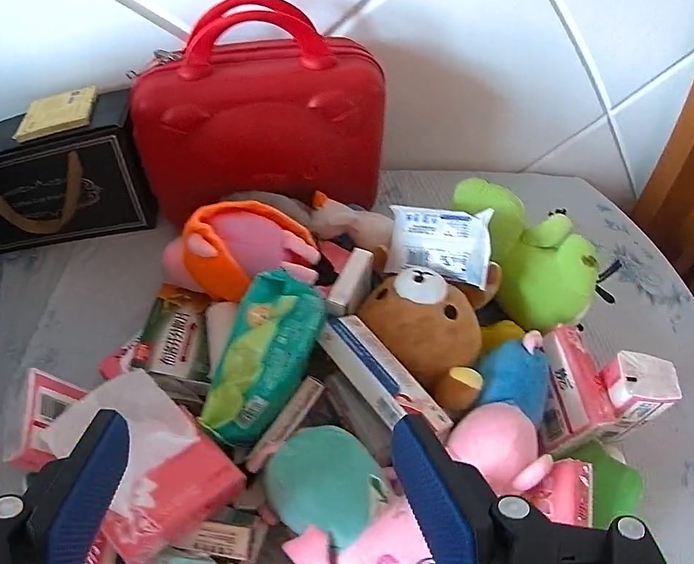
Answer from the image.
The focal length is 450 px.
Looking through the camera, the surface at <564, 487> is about 12.4 in away.
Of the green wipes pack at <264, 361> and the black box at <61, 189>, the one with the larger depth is the black box.
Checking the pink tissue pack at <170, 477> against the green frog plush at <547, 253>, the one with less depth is the pink tissue pack.
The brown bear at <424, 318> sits 15.0 in from the camera.
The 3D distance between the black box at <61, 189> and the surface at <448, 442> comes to 21.3 in.
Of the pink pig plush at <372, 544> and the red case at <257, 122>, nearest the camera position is the pink pig plush.
